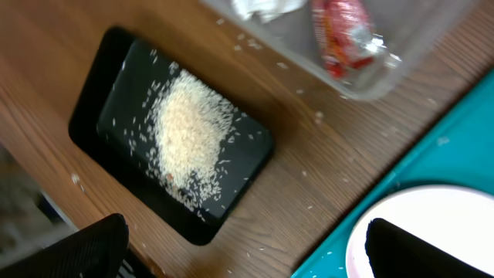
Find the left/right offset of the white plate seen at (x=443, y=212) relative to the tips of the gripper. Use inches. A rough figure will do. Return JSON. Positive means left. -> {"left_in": -8}
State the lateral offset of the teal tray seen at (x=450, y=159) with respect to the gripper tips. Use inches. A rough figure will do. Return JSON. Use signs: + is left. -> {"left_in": -9}
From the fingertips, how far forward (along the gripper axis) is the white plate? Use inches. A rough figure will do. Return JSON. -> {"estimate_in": 5}
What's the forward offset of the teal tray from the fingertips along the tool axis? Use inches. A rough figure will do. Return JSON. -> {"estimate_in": 6}
